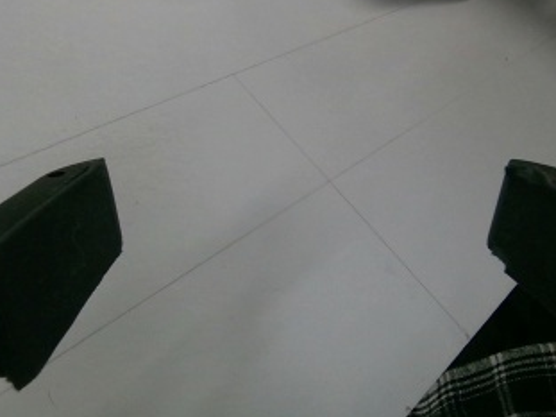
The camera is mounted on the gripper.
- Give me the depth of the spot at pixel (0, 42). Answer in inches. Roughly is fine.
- About 8 in
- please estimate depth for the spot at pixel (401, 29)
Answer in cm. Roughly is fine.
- About 31 cm
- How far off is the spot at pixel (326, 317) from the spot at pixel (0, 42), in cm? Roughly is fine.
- About 23 cm
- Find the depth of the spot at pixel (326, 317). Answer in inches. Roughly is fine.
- About 7 in
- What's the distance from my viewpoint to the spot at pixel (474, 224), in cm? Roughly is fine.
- About 23 cm
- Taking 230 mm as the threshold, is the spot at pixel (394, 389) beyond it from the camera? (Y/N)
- N
